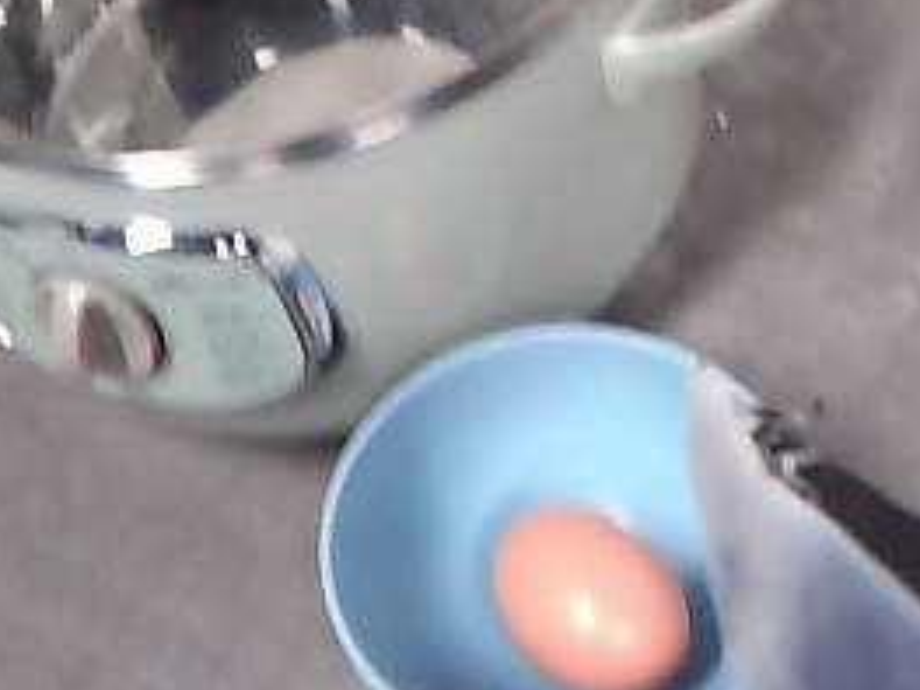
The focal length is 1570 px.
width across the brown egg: 0.053 metres
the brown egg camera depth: 0.391 metres
